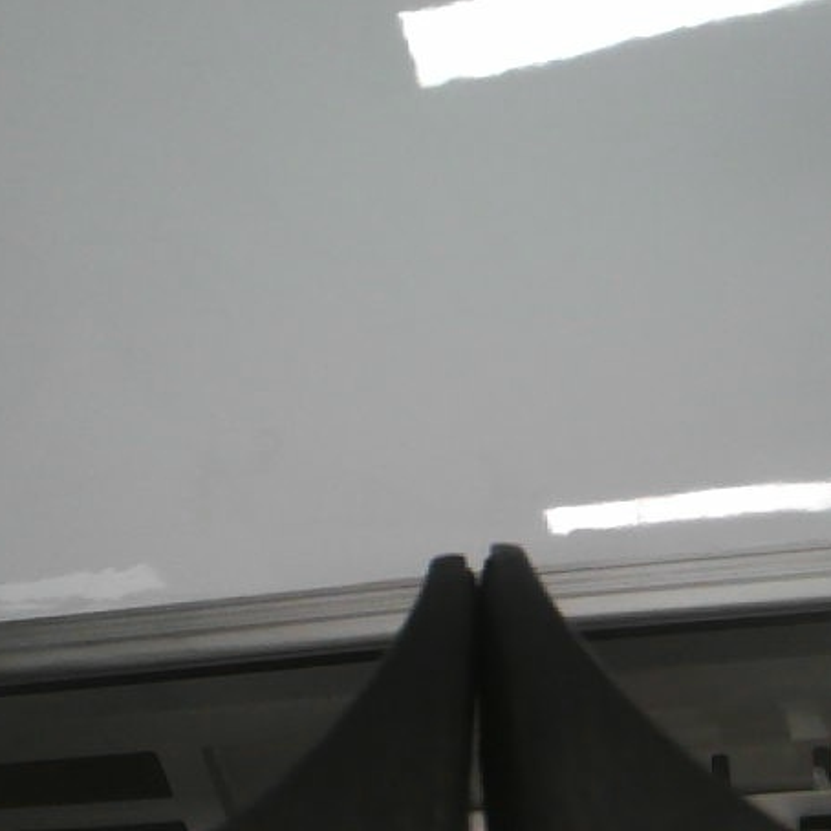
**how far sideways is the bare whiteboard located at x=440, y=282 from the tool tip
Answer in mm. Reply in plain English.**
12 millimetres left to line up with the bare whiteboard located at x=440, y=282.

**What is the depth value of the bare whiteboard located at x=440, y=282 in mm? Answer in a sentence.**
The depth is 318 millimetres.

